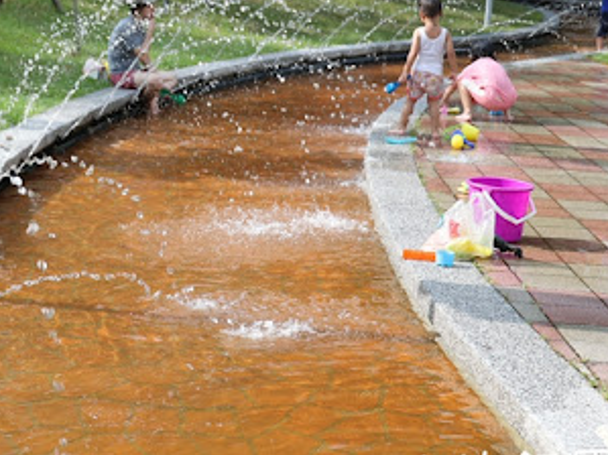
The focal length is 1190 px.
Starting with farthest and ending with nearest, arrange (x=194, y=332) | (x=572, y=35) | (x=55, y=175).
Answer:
(x=572, y=35)
(x=55, y=175)
(x=194, y=332)

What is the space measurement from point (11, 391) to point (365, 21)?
18609mm

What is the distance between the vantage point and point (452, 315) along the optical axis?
5.38m

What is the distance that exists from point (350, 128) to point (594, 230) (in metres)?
4.73

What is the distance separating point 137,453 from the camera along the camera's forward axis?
415 cm

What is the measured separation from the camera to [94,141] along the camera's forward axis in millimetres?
10027

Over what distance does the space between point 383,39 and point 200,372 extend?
51.8 ft

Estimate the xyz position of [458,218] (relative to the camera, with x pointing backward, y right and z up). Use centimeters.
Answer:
(-633, 80, 5)

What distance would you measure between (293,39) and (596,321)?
13623mm

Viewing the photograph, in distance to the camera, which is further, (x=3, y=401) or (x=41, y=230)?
(x=41, y=230)

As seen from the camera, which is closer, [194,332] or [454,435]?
[454,435]

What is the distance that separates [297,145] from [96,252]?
4.18 meters

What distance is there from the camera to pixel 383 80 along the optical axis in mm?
16100

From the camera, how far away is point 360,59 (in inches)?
703

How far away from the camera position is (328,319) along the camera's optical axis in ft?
18.6

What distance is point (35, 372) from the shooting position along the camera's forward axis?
4800 millimetres

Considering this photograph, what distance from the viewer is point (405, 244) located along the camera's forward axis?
21.2 ft

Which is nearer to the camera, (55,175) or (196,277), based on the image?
(196,277)

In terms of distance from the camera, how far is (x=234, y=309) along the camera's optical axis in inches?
223

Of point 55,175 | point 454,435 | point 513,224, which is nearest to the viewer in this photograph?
point 454,435

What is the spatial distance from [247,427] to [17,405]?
2.92 feet

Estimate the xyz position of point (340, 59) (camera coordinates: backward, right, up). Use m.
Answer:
(-17.35, 0.53, 2.44)

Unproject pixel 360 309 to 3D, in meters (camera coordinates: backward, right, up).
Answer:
(-5.85, 0.27, -0.40)
